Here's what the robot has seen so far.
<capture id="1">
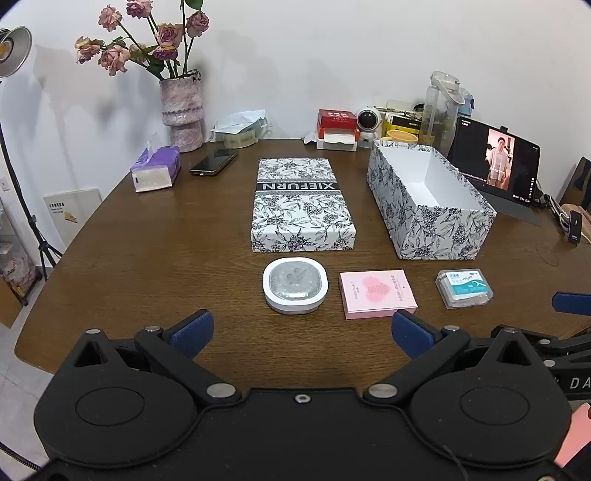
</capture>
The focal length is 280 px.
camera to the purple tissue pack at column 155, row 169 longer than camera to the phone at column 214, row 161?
nope
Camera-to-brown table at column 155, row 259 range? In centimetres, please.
approx. 39.4 centimetres
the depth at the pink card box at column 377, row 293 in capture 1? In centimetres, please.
approx. 33.8 centimetres
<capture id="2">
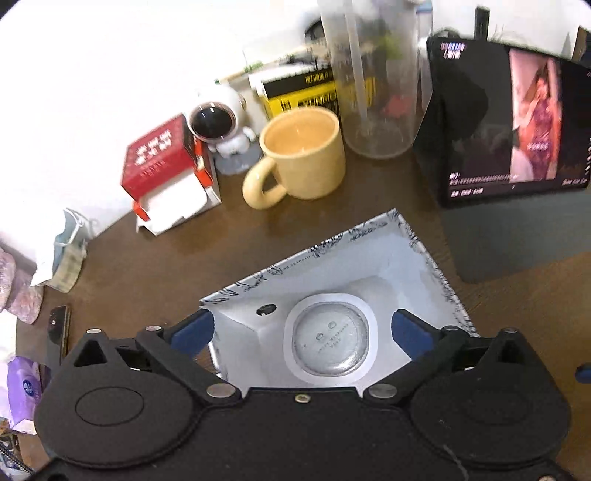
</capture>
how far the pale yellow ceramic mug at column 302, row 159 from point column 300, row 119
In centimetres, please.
approx. 7.5 centimetres
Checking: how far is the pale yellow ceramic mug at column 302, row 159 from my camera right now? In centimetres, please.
approx. 27.4 centimetres
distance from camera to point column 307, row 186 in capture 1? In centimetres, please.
approx. 50.4 centimetres
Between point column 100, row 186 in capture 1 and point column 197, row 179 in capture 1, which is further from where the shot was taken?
point column 100, row 186 in capture 1
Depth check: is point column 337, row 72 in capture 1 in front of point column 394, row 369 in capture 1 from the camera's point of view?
nope
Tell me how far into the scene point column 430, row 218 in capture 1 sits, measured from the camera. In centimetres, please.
approx. 36.0 centimetres
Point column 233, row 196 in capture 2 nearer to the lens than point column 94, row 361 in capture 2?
nope
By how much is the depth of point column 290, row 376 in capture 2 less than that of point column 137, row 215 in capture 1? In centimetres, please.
25.8 centimetres
